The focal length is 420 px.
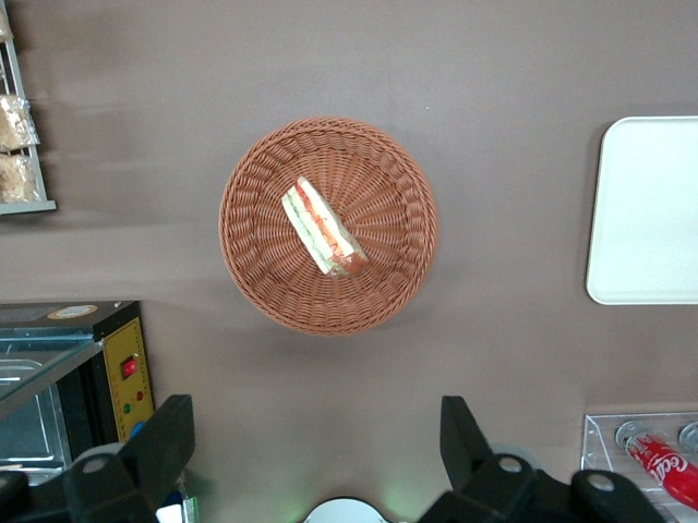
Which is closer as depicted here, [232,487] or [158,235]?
[158,235]

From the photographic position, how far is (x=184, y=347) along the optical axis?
2.181ft

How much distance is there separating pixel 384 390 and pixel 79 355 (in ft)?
1.390

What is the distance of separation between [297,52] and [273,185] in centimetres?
18.1

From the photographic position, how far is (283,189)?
0.596 m

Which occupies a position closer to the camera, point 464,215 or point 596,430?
point 464,215

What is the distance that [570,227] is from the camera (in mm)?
609

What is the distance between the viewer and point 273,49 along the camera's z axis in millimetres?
568

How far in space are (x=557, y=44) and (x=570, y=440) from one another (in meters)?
0.597

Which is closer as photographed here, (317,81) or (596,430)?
(317,81)

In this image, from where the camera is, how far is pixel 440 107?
0.578 m

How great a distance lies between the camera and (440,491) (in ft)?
2.327

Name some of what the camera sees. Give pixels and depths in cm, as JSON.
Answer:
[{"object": "cream rectangular tray", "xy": [649, 207], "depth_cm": 59.7}, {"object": "round reddish-brown wicker basket", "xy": [251, 272], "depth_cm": 60.2}, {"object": "sandwich", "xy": [323, 227], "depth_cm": 52.1}]

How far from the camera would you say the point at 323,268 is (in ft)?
1.651

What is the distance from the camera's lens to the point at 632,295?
62.6 centimetres

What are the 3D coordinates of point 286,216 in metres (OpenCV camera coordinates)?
(-0.092, -0.072, 0.596)

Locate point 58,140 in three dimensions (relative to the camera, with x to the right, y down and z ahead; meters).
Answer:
(-0.420, -0.182, 0.601)

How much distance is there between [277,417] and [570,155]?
0.595m
